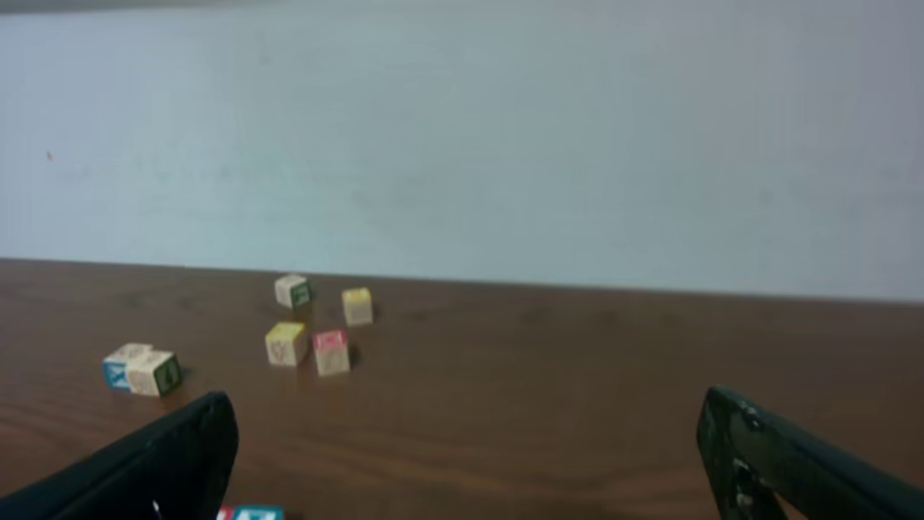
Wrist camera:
<question>Not the length, the width: how wide is the block at (x=286, y=338)?
A. 38mm B. 20mm</question>
<answer>A</answer>
<question>How wide does the small cube at (x=332, y=348) measure?
A. 52mm B. 32mm</question>
<answer>B</answer>
<question>distance from the small cube at (x=332, y=348) to the block at (x=286, y=338)?
A. 51mm B. 36mm</question>
<answer>A</answer>
<question>What's the z-distance of the small cube at (x=332, y=348) from the camera?
A. 448mm B. 844mm</question>
<answer>A</answer>
